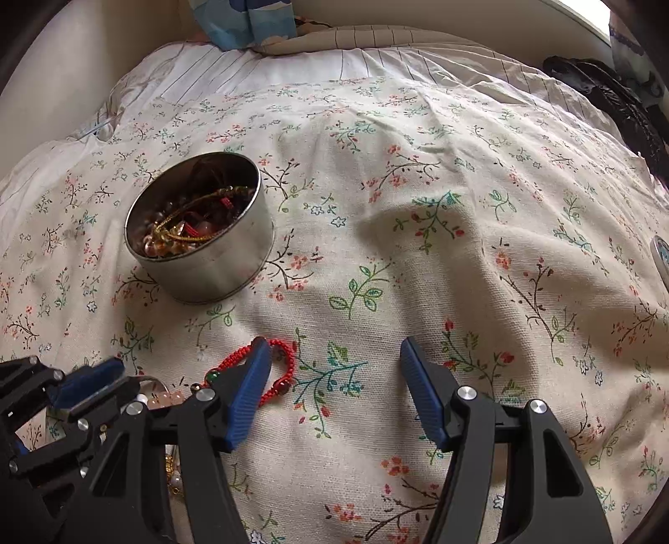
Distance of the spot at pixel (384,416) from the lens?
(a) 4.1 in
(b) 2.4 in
a
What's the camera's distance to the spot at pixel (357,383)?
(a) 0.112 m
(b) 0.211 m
a
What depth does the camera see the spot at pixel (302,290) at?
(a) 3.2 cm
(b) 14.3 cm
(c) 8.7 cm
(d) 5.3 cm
b
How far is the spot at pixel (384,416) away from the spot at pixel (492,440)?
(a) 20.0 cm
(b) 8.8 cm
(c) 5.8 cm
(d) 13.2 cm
c
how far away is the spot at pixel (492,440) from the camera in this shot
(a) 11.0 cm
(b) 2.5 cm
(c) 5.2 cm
c
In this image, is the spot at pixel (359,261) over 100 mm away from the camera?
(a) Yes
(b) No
a
